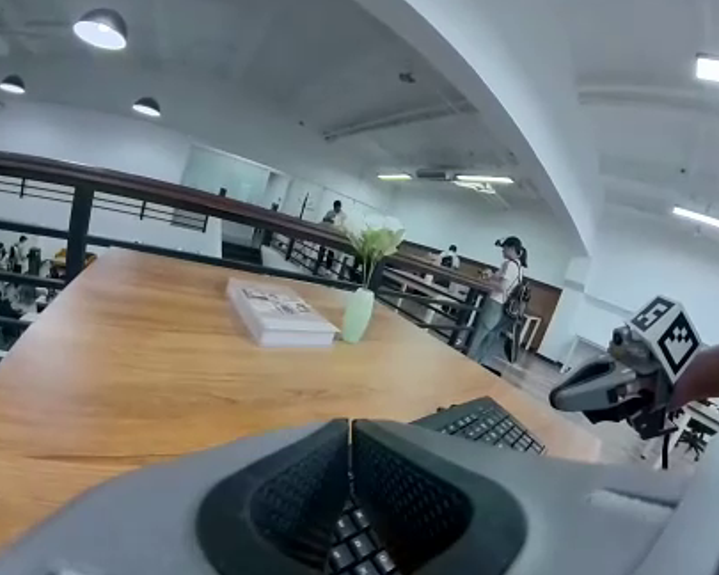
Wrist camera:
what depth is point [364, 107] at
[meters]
4.249 m.
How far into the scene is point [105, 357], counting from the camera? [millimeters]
258 mm.
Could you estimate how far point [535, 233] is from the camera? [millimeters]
5011 mm.
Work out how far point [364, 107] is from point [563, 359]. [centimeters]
590.9 cm.
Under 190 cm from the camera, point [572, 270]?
No.
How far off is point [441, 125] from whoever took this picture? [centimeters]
401.4 cm.
